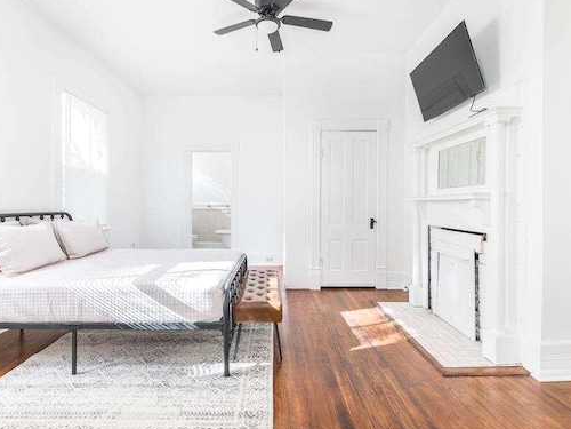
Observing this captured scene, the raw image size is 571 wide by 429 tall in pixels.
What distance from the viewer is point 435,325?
3217mm

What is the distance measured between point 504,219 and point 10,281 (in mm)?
3217

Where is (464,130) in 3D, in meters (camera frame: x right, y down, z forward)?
(1.43, -0.67, 2.90)

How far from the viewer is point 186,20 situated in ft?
11.6

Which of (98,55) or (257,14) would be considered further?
(98,55)

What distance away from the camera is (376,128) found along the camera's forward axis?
4616 mm

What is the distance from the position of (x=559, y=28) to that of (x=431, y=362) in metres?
2.29

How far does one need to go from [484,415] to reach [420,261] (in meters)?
1.93

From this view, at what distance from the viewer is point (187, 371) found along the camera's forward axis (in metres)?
2.28

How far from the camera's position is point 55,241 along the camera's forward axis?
2.87m

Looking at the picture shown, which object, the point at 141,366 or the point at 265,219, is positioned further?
the point at 265,219

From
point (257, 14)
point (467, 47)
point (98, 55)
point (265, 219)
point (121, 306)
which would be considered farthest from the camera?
point (265, 219)

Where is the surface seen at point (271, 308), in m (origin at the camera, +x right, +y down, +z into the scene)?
(-0.09, 0.58, 2.26)

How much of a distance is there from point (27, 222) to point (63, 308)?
1.39m

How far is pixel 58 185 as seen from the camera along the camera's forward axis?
370cm

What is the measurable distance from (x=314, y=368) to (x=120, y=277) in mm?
1393

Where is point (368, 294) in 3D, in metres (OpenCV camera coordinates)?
(0.99, 0.96, 4.39)

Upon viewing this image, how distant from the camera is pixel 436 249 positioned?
11.3ft

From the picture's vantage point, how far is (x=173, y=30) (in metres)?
3.76

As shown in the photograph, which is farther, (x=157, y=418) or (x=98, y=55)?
(x=98, y=55)

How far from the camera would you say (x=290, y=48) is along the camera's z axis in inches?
170

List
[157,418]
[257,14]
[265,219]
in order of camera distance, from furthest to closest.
[265,219]
[257,14]
[157,418]

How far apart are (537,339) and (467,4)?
8.85ft
